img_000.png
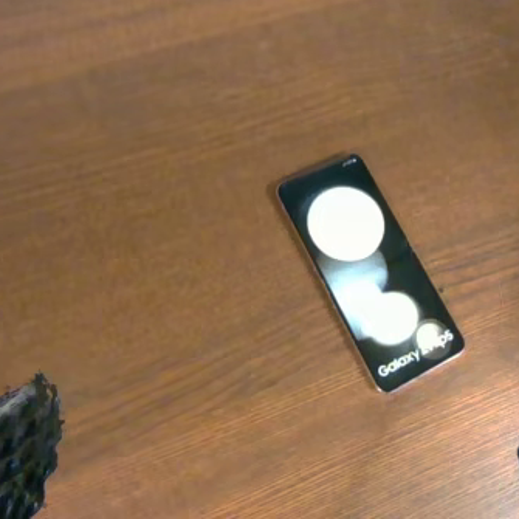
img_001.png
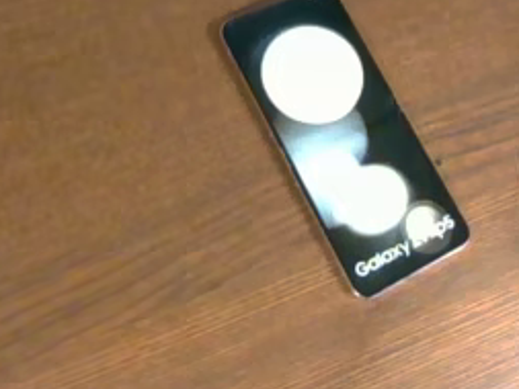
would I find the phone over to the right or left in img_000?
right
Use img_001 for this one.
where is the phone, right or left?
right
